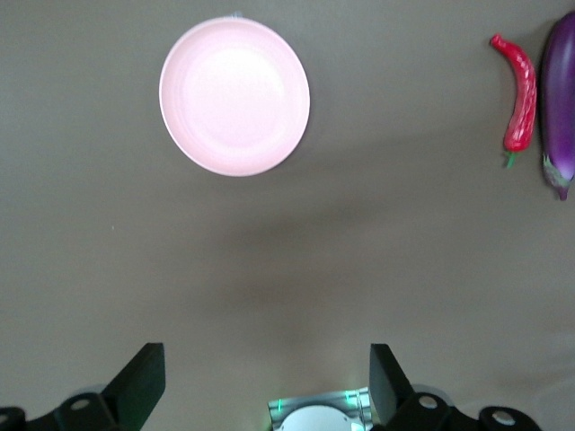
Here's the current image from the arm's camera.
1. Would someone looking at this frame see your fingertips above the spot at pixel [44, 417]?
yes
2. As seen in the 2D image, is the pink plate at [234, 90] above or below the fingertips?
above
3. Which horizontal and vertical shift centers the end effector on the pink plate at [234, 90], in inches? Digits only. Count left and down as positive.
+2.6, -8.2
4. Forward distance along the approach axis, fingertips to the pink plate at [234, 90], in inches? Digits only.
12.7
